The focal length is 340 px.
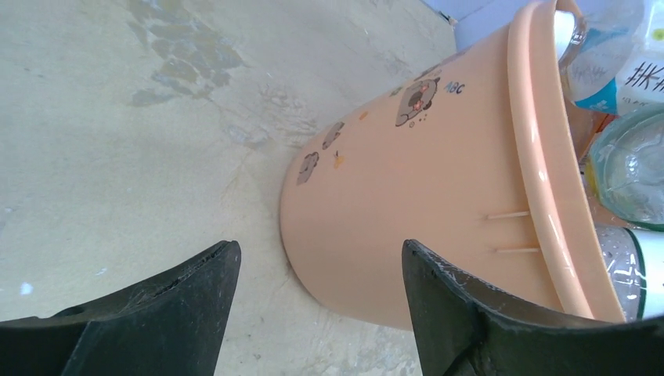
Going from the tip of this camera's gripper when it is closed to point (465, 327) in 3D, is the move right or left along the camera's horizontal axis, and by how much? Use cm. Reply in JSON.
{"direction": "right", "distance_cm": 3.7}

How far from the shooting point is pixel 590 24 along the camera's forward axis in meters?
0.19

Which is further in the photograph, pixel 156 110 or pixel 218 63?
pixel 218 63

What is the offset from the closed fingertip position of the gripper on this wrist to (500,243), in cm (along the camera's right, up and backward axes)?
(8.6, -0.1, -1.2)

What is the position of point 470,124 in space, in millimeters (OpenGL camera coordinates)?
(69, 34, -173)

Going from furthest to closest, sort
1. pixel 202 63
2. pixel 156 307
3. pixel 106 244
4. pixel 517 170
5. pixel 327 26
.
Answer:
pixel 327 26, pixel 202 63, pixel 106 244, pixel 517 170, pixel 156 307

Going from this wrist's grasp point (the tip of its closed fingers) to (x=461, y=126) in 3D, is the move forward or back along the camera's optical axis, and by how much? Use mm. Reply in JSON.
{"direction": "forward", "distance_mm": 29}

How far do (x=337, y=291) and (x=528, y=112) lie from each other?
198 mm

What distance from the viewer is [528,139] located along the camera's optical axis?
5.68 inches

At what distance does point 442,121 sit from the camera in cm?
18.9

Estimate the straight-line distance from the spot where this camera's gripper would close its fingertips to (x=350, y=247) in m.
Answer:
0.10

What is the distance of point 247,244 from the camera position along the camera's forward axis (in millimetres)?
300

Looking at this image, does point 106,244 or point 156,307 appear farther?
point 106,244

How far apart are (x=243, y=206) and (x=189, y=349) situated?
21.4 centimetres

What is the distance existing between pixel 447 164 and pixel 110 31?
0.878 ft

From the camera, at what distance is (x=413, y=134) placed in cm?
20.4

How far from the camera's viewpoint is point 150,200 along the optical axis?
0.25 m

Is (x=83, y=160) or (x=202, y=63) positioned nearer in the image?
(x=83, y=160)

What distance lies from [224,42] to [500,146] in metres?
0.28

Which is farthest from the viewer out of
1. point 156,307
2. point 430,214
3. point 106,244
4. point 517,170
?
point 106,244

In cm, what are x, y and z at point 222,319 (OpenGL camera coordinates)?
(-4.3, -4.8, -12.5)

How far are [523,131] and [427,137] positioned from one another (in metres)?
0.06

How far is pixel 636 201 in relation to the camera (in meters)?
0.17

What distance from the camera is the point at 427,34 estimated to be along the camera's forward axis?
0.62 meters

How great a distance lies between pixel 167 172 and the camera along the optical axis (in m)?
0.27

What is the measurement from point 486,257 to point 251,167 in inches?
8.79

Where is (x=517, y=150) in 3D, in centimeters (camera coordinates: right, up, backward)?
(8.2, 1.8, -15.2)
